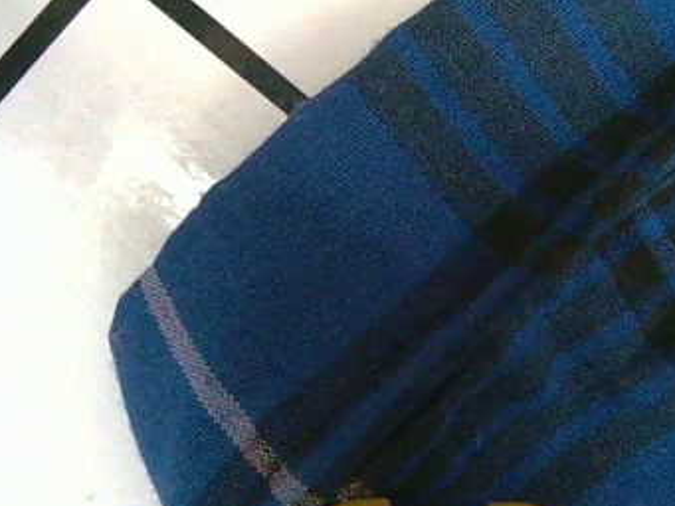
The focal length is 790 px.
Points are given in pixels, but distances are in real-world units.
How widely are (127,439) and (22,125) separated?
0.047m

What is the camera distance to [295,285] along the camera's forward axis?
0.335ft

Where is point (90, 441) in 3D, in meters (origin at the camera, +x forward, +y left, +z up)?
(0.115, 0.035, -0.027)

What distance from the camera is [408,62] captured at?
0.103 metres

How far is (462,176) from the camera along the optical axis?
10.2 centimetres

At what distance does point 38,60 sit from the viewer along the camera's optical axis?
114 millimetres

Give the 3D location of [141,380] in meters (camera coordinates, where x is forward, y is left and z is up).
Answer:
(0.106, 0.025, -0.017)

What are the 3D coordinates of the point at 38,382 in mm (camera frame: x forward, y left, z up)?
(115, 42, -18)

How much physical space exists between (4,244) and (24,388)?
20 millimetres

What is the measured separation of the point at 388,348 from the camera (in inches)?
4.06

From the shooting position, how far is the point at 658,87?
0.102m

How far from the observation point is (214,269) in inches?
4.06

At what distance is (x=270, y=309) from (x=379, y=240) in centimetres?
1.7

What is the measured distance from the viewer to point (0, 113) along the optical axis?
0.375 ft

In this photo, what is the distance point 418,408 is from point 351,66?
50 mm

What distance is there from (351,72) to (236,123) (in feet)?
0.066

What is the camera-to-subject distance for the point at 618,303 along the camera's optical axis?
10.2cm
